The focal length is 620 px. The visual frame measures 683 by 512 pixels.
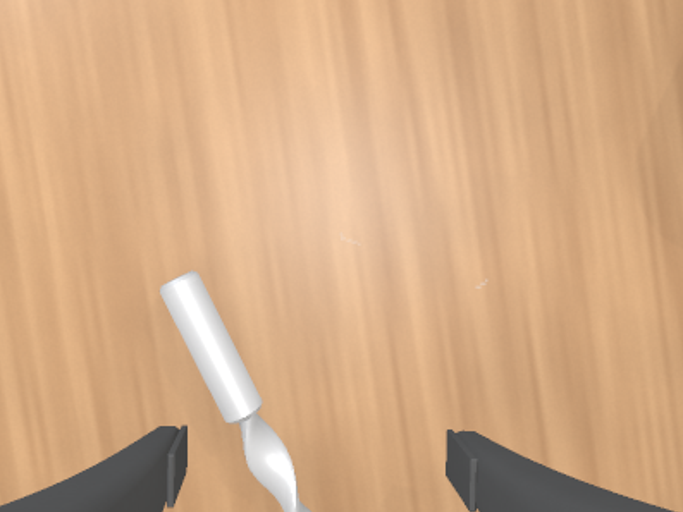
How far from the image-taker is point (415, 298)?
165 mm

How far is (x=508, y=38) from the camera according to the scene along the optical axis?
0.537 ft

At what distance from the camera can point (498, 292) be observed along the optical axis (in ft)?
0.549

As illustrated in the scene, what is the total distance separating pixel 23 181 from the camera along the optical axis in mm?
150

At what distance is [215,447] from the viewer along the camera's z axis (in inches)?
6.31

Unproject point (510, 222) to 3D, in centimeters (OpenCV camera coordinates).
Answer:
(4.4, -0.9, 16.7)

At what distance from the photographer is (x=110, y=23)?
0.493 ft

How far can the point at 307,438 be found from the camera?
16.3cm

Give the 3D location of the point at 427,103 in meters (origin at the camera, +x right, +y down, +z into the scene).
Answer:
(0.022, -0.039, 0.162)

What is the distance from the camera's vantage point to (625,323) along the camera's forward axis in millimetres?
172

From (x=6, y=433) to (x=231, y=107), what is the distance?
10.2cm

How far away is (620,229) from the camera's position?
0.170 m

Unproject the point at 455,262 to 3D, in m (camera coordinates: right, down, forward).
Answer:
(0.029, 0.002, 0.165)
